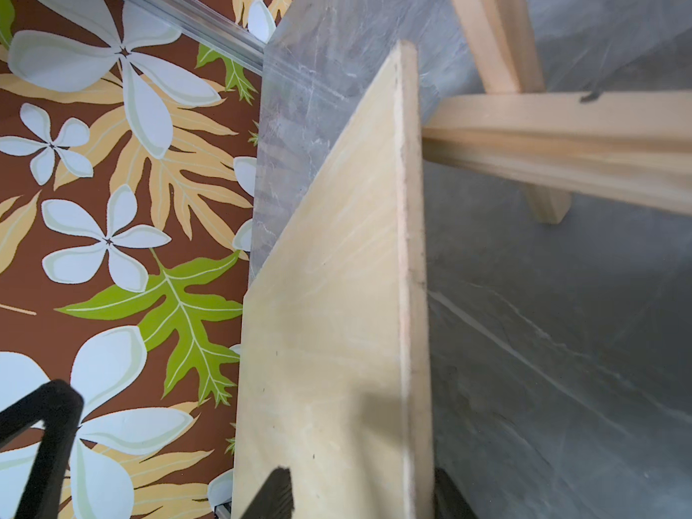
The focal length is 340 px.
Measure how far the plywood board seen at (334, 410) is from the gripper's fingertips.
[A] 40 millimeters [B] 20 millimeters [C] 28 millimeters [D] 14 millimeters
A

